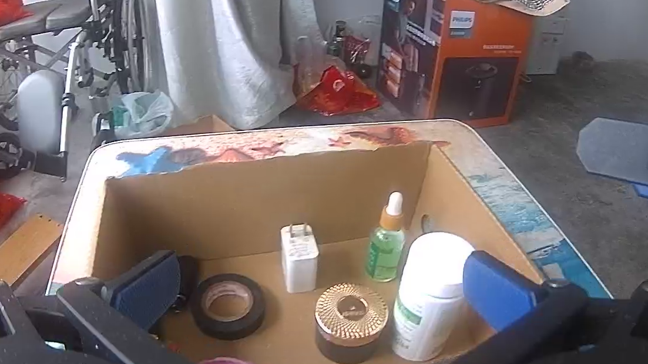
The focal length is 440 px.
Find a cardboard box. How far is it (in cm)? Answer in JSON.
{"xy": [452, 55], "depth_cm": 146.0}
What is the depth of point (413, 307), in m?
0.302
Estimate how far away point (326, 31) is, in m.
2.091
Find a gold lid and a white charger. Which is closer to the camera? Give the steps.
Gold lid: at (351, 315), depth ≈ 32.8 cm
White charger: at (299, 246), depth ≈ 38.7 cm
Depths: 32.8 < 38.7
Answer: gold lid
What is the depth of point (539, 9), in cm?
139.1
